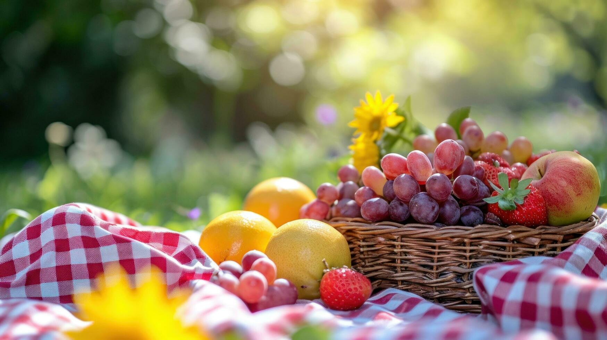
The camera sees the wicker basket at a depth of 604 millimeters.
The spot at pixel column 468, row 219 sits 611 millimeters from the camera.
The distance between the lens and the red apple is 610 millimeters.
